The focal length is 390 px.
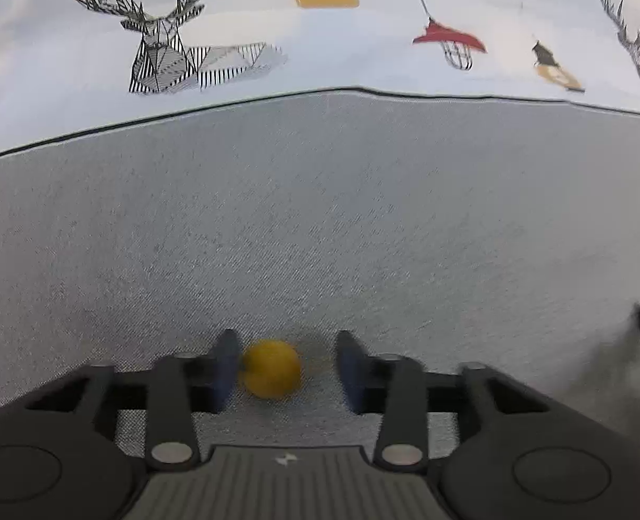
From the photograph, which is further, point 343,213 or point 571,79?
point 571,79

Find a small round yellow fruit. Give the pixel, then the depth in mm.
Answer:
(272, 369), 150 mm

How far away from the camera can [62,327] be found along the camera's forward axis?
16.5 centimetres

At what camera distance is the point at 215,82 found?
255 millimetres

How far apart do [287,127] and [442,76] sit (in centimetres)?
14.1

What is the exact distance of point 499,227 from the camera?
218 millimetres

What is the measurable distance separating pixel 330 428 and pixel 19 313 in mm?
172

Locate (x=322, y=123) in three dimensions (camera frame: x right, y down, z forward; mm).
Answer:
(3, -87, 242)

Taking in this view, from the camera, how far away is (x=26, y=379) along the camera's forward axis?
0.149 m

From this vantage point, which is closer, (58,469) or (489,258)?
(58,469)

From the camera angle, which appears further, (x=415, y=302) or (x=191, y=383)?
(x=415, y=302)

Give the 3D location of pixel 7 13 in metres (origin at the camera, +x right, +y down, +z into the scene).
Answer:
(-0.302, -0.240, 0.231)

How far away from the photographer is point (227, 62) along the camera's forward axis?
10.51 inches

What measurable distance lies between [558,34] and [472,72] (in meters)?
0.196

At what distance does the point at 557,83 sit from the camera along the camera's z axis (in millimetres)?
307

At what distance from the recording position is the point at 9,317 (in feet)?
0.529

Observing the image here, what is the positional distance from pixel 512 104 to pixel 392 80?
106 mm

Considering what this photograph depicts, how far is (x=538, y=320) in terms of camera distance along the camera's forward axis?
19.1 centimetres
